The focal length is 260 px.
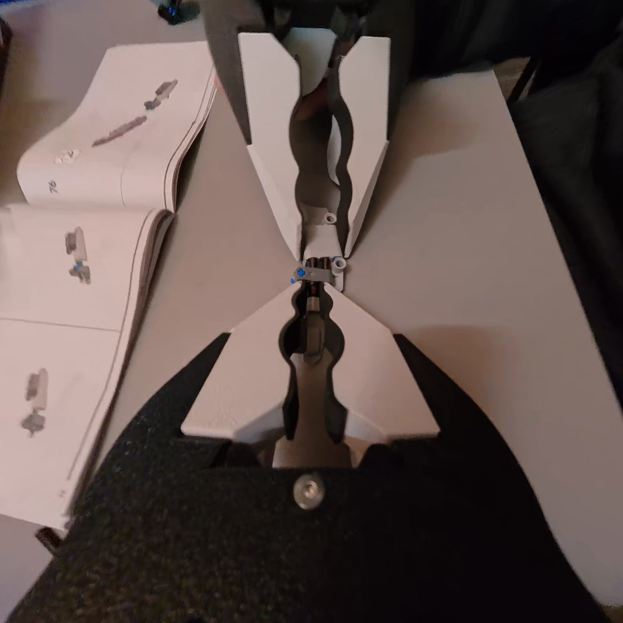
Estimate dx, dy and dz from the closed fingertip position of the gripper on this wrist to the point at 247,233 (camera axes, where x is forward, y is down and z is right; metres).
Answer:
(0.029, -0.040, -0.045)

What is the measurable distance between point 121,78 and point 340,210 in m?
0.272

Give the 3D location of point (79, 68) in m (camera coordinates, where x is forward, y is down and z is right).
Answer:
(0.261, -0.242, -0.231)

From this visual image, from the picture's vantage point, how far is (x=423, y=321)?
0.151 metres

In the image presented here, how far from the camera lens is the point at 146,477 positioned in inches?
2.18

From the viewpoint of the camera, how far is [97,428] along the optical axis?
14.7 centimetres

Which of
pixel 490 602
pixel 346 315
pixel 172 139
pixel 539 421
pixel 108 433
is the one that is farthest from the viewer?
pixel 172 139

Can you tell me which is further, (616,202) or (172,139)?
(172,139)

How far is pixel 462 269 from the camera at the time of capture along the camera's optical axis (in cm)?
15.7

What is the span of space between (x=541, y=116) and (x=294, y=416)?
0.261 m

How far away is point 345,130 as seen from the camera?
0.139 metres

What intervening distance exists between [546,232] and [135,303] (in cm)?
25.7

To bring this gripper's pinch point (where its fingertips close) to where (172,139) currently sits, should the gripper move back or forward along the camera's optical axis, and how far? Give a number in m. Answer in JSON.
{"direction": "forward", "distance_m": 0.053}

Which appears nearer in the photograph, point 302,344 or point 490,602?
point 490,602

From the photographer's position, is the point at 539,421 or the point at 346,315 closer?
the point at 346,315

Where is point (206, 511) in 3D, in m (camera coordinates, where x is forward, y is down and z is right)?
(0.047, 0.036, -0.019)

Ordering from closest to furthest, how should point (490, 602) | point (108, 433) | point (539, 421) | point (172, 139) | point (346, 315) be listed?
1. point (490, 602)
2. point (346, 315)
3. point (539, 421)
4. point (108, 433)
5. point (172, 139)

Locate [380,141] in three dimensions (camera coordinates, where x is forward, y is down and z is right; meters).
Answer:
(0.136, -0.088, 0.036)

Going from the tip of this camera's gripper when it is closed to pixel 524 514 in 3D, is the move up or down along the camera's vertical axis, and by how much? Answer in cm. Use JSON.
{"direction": "down", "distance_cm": 5.3}

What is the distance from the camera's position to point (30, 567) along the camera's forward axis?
13.4cm

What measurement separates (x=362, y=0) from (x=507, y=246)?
0.142 metres

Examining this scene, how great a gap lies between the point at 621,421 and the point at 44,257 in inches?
13.76

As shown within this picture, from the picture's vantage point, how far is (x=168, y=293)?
0.174 metres

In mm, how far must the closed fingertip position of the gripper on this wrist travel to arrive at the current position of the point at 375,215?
69

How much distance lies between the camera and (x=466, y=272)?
0.156 metres

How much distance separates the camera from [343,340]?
0.093 m

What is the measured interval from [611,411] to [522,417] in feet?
0.134
